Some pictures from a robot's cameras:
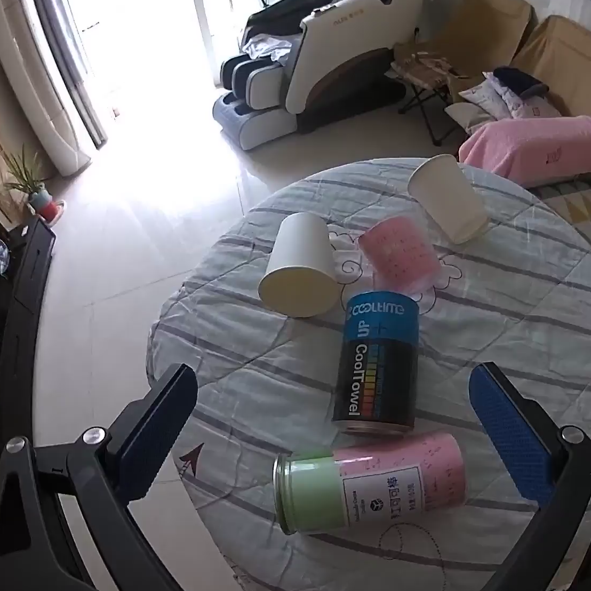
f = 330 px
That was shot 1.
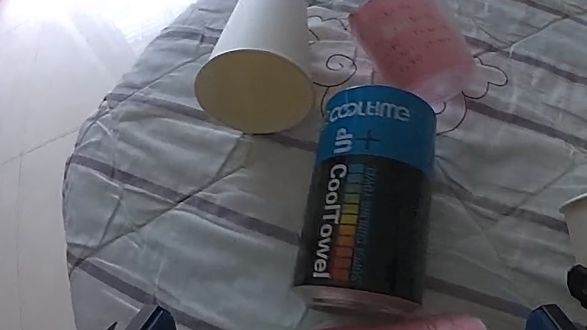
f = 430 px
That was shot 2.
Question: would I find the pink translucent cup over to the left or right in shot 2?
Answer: Right

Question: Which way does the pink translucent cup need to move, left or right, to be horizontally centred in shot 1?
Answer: Left

